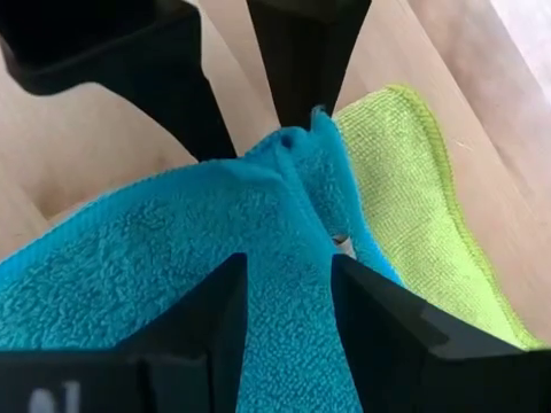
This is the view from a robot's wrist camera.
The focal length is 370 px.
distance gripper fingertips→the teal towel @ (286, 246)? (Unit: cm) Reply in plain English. Roughly 1.8 centimeters.
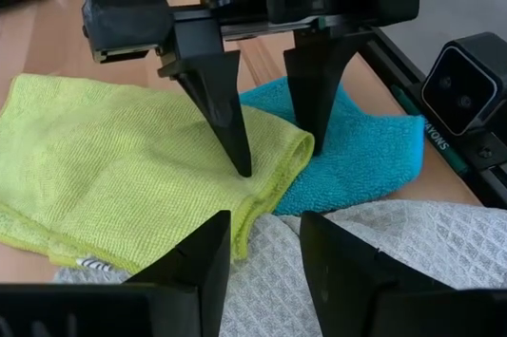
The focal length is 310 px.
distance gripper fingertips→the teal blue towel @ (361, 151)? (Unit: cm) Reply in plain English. Roughly 11.0 centimeters.
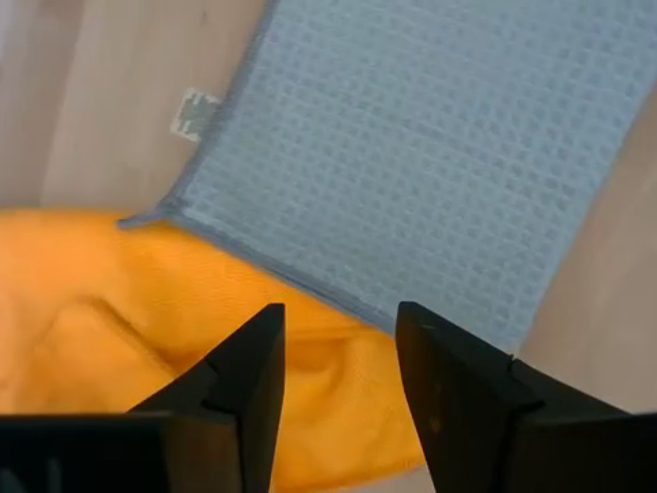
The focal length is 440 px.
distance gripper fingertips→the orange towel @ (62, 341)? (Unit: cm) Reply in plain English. Roughly 17.8 centimeters.
